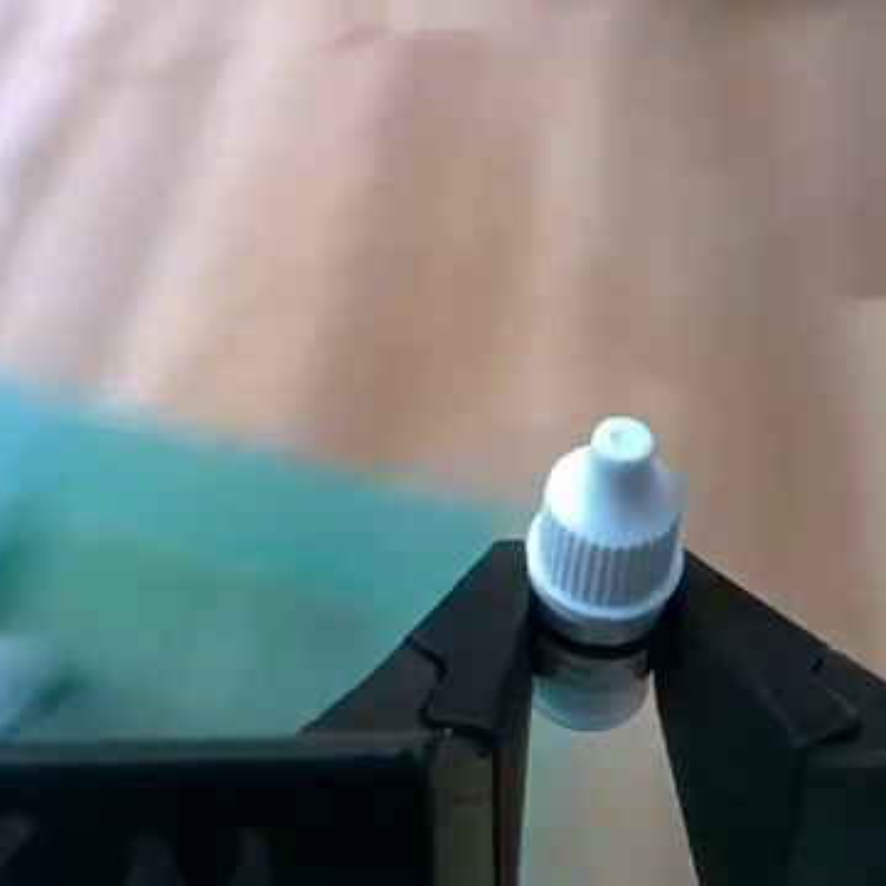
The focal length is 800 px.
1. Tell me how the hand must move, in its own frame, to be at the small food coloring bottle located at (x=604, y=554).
0.3cm left; 1.7cm up; 2.3cm back.
